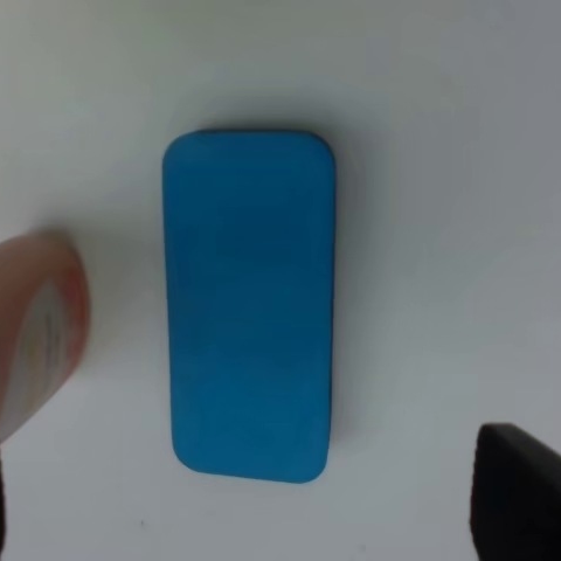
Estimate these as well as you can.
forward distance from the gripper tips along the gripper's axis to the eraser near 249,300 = 9.5 cm
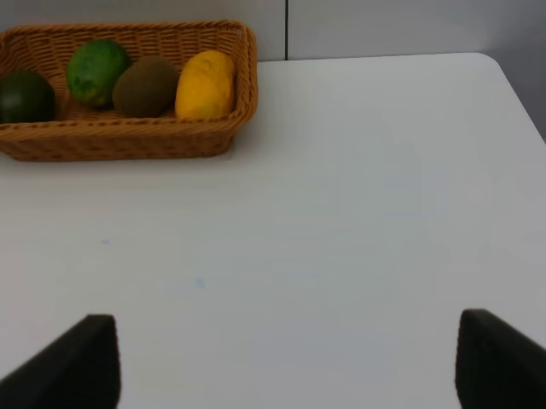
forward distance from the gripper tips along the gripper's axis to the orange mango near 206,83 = 42.6 cm
